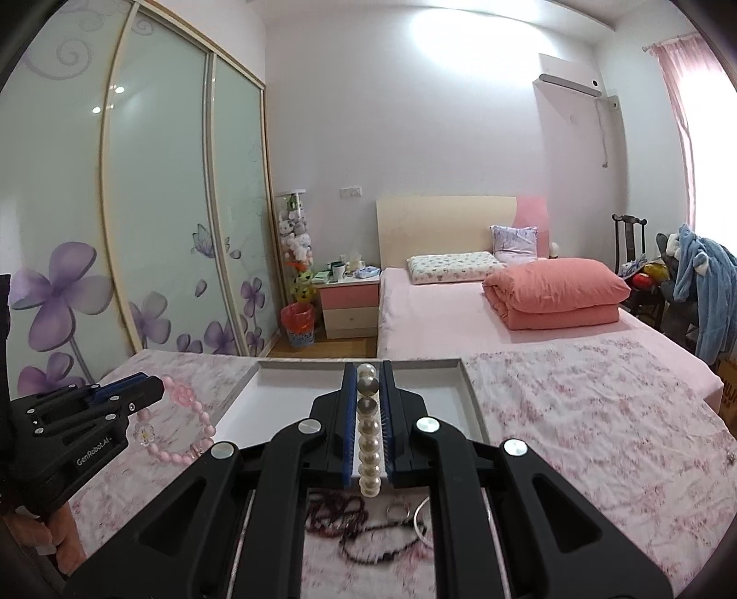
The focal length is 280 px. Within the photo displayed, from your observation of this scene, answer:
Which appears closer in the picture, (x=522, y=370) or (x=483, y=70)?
(x=522, y=370)

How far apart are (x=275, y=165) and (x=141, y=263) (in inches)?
62.84

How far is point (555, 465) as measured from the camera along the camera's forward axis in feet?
0.708

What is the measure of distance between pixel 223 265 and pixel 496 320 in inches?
60.20

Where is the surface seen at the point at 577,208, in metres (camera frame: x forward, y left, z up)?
(2.034, -1.959, 0.852)

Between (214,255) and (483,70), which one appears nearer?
(214,255)

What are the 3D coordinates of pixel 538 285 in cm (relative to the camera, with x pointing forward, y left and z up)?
(108.2, -74.3, 5.7)

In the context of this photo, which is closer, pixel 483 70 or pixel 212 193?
pixel 212 193

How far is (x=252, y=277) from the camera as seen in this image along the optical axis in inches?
75.35

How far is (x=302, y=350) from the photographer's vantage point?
208.0cm

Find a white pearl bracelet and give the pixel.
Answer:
(369, 443)

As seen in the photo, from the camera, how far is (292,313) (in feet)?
7.069

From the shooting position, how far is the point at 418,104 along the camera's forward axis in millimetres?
1917

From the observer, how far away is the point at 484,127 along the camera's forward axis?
6.320 ft

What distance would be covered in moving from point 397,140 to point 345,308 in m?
1.411

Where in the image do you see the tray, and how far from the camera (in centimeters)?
(472, 406), 31.4 centimeters

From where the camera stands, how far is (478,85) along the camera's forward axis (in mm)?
1797

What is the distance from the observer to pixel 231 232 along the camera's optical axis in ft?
5.325

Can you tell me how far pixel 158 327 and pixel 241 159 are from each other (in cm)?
133.1
